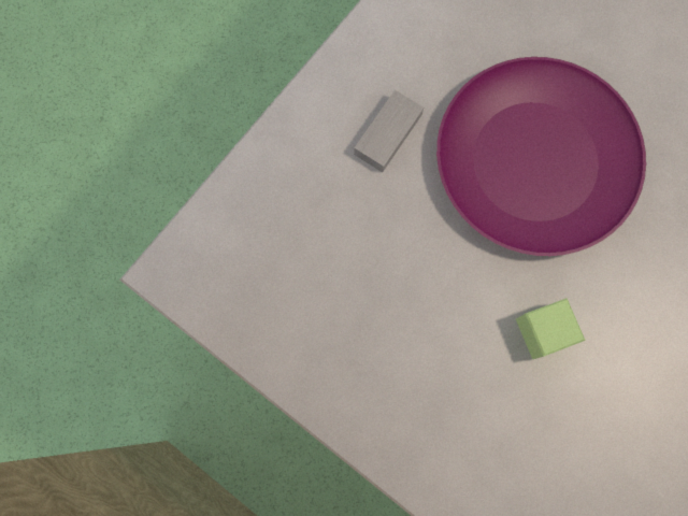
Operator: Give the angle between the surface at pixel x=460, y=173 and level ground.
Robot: 22 degrees
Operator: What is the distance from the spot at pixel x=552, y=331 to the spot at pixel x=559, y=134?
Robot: 18.3 centimetres
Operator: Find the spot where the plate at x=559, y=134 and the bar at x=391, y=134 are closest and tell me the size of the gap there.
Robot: 1.9 centimetres
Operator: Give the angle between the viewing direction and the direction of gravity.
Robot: 12 degrees
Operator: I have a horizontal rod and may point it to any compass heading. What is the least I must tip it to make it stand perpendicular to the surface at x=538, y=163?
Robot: 90 degrees
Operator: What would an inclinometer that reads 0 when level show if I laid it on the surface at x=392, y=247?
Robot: 0 degrees
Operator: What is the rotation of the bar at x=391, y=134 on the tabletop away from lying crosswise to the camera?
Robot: 56 degrees
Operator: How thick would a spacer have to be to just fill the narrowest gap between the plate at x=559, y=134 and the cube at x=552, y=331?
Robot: 3.8 centimetres
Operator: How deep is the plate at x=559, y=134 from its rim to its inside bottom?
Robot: 1.9 centimetres
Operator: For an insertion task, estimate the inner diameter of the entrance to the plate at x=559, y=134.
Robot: 17.3 centimetres
